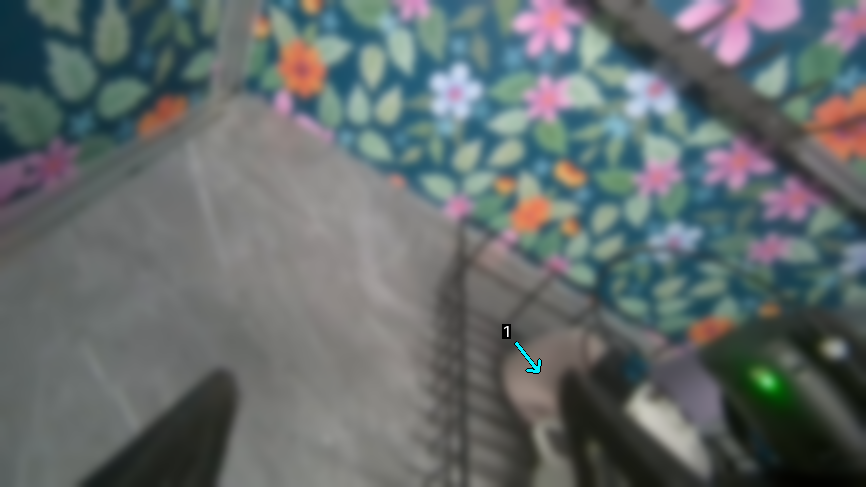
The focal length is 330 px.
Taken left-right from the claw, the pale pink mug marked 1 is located 15.9 cm right.
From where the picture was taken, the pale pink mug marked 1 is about 36.6 cm away.
